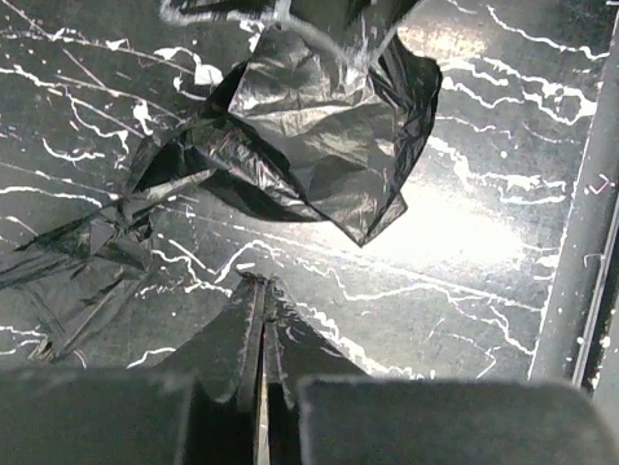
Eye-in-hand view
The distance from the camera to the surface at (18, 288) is thirty-one centimetres.
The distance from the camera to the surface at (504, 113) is thirty-four centimetres.
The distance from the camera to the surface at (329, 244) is thirty-three centimetres.
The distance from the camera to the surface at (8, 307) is thirty centimetres.
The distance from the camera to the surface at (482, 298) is thirty-four centimetres.
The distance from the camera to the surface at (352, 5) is nineteen centimetres.
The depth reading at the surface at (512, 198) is thirty-four centimetres.
